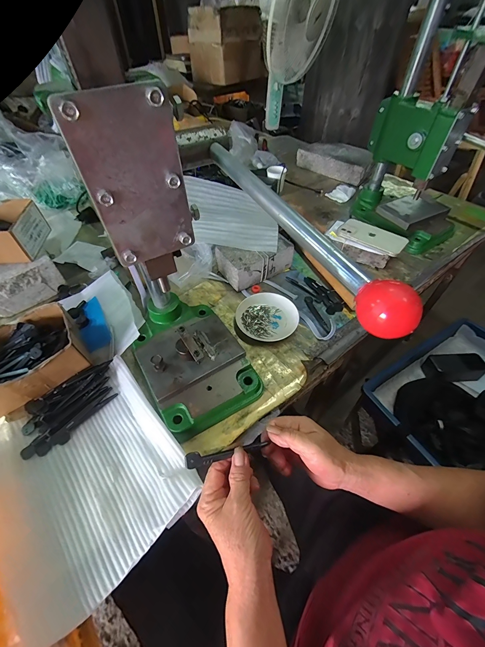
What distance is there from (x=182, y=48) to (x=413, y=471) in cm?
209.4

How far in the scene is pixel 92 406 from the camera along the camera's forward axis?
425 mm

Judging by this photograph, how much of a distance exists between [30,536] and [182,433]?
0.200 metres

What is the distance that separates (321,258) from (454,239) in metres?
0.699

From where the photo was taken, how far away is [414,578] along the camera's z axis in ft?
0.694

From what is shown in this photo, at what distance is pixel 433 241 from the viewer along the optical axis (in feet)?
2.132

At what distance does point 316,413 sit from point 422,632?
2.489ft

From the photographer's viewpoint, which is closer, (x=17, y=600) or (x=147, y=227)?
(x=147, y=227)

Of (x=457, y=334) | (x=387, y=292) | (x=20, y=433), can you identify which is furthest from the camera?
(x=457, y=334)

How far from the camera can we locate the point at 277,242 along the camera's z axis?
59.8cm

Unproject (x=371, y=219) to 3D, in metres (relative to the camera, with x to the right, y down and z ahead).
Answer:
(0.336, -0.270, 0.713)

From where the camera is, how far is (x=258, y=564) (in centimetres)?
25.1

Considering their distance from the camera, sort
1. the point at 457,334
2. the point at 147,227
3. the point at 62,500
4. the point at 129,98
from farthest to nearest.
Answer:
the point at 457,334
the point at 62,500
the point at 147,227
the point at 129,98

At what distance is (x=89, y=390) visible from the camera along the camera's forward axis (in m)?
0.431

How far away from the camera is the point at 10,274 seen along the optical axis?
52.2cm

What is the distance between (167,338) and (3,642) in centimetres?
36.2

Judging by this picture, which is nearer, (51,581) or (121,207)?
(121,207)

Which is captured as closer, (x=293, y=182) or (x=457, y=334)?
(x=457, y=334)

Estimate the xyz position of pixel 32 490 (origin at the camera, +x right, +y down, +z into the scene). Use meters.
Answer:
(-0.273, 0.216, 0.356)

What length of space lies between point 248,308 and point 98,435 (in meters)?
0.335

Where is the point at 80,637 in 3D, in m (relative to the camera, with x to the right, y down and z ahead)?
(-0.241, 0.466, 0.407)

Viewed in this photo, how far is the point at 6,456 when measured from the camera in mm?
379

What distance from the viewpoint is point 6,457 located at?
0.378 m
